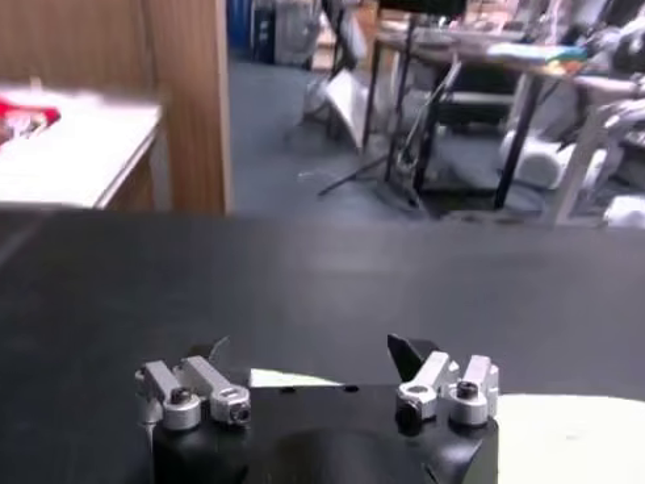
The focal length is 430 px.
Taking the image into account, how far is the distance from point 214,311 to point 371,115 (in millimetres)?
3089

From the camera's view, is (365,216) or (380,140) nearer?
(365,216)

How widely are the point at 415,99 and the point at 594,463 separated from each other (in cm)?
386.3

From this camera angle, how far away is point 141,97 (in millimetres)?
875

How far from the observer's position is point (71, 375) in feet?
0.848

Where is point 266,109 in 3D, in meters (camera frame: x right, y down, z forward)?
(-0.524, -1.207, 3.934)

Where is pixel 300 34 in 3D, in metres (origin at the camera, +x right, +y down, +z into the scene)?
(-0.303, -2.724, 5.677)

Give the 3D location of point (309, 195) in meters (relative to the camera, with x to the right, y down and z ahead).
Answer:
(-0.079, -0.263, 2.450)

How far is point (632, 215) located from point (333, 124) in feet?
6.926

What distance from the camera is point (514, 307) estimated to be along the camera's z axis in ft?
1.189

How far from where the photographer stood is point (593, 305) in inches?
14.76

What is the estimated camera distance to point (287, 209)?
227.2cm

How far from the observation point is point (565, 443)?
0.255 metres

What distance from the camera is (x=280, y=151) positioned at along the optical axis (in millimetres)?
3011

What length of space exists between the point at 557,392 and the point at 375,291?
144 millimetres

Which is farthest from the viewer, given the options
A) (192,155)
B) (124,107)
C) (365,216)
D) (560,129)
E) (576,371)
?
(560,129)

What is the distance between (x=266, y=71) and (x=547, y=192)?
12.788 feet

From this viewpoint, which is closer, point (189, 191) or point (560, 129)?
point (189, 191)

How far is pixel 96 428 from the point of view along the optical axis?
231 mm

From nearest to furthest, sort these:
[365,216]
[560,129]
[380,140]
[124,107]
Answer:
[124,107] → [365,216] → [560,129] → [380,140]

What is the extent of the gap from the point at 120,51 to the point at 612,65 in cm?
240.3

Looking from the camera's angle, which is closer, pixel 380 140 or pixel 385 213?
pixel 385 213

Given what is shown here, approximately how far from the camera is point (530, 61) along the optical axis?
163.7 cm
